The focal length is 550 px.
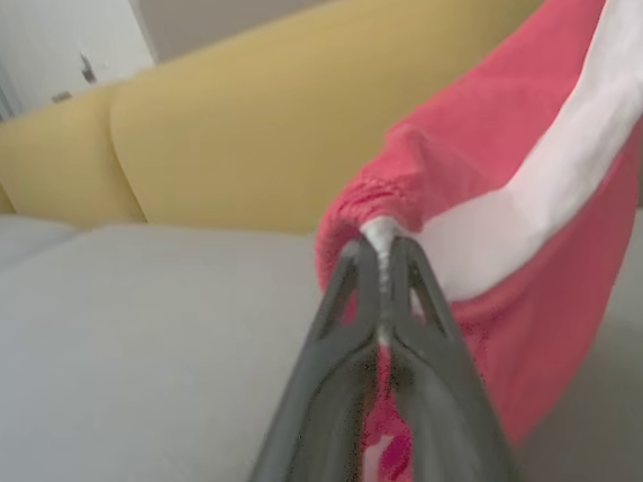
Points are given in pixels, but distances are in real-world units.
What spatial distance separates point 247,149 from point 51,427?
1.890 ft

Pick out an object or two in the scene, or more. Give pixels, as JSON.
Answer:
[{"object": "red garment", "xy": [492, 118]}]

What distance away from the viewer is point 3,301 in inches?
40.72

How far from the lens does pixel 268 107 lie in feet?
3.04

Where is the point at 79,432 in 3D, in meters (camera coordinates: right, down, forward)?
(-0.234, 0.186, 0.568)

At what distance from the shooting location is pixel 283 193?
1002 mm

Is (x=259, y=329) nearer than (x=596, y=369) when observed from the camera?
No

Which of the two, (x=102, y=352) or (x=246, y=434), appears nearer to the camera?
(x=246, y=434)

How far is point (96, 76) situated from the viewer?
2.09 m

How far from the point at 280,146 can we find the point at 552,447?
72.0 centimetres

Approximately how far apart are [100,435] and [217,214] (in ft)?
2.34

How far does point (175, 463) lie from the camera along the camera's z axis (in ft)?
1.60

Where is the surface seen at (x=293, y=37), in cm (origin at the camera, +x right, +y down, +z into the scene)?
(-4.3, -32.1, 86.1)

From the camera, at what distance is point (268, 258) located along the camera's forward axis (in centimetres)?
83.5

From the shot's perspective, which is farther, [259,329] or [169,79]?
[169,79]

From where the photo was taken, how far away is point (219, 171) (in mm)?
1132

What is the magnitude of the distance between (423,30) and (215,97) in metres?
0.50

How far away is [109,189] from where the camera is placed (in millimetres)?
1562
